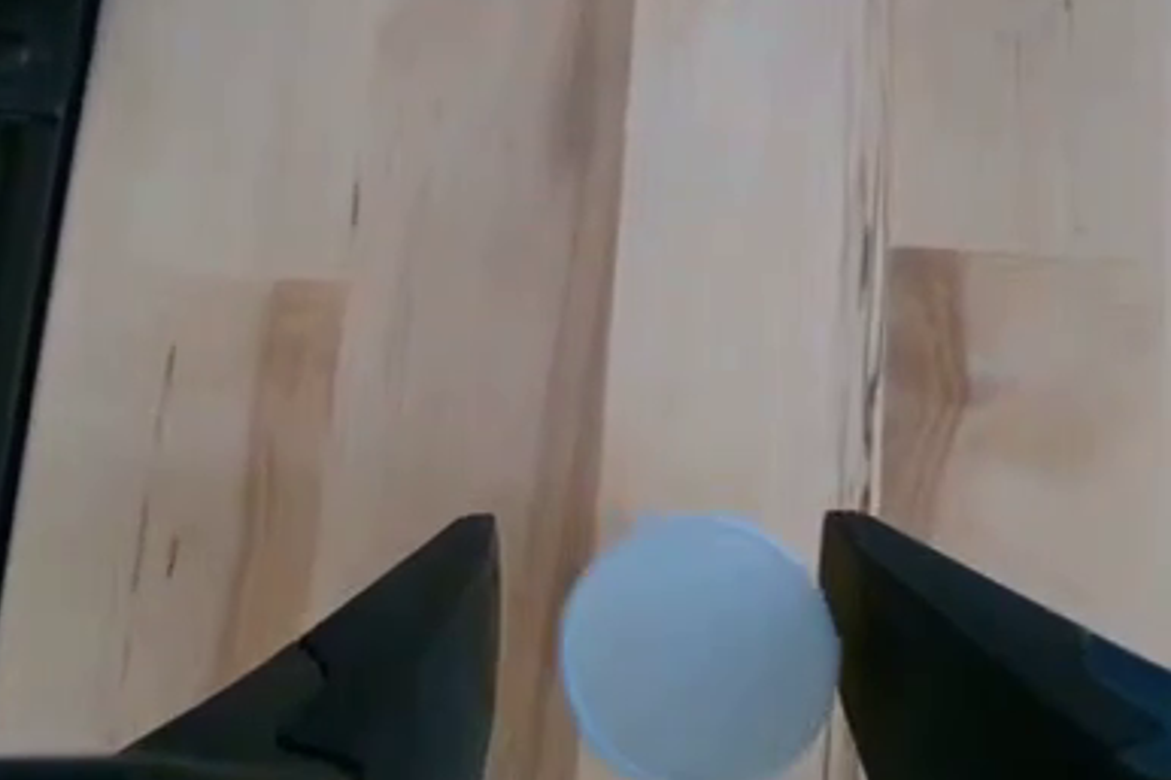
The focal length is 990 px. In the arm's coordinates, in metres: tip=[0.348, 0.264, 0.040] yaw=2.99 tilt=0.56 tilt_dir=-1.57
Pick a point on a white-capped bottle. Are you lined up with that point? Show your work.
White-capped bottle: at (699, 654)
Going straight down, the gripper lands at: (681, 551)
Offset right in the picture ≈ 0.002 m
Offset up in the picture ≈ -0.010 m
Picture right, in the arm's axes = (cos(yaw), sin(yaw)) = (cos(2.99), sin(2.99)) = (-0.989, 0.151)
Picture up, in the arm's axes = (-sin(yaw), cos(yaw)) = (-0.151, -0.989)
Move = offset right × picture right + offset up × picture up = 0.002 × (-0.989, 0.151) + (-0.010) × (-0.151, -0.989) = (0.000, 0.010) m
New position = tip + move = (0.348, 0.264) + (0.000, 0.010) = (0.348, 0.274) m
Length of the move = √(0.000² + 0.010²) = 0.010 m
Lined up (within 0.02 m)? 0.010 < 0.02, so yes
